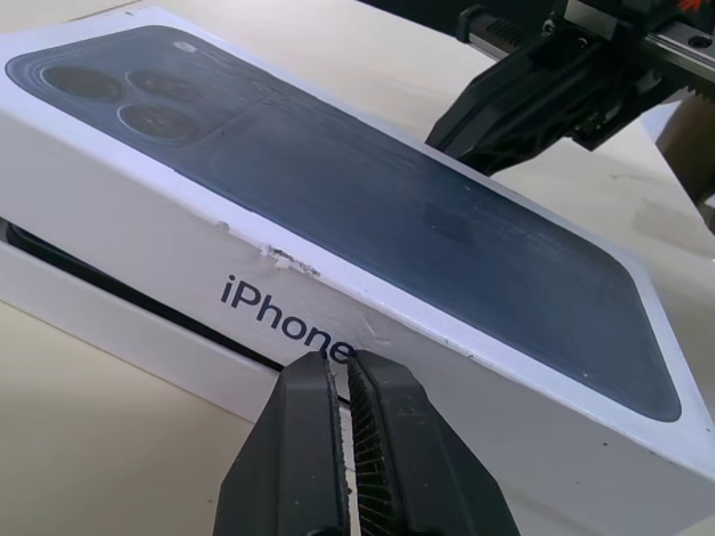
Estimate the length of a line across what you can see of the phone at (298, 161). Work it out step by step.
Actual span ≈ 16.8 cm
Endpoints: (73, 44), (659, 350)
Span in pixels = √((659 - 73)² + (350 - 44)²) = 661 px
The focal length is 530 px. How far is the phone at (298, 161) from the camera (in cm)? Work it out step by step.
Depth = focal length × actual span / span in pixels = 530 × 16.8 / 661 = 13.5 cm
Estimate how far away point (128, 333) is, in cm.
12.3
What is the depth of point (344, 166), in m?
0.137
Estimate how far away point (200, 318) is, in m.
0.108
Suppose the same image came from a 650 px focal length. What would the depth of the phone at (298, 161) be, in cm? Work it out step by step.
Depth = focal length × actual span / span in pixels = 650 × 16.8 / 661 = 16.5 cm
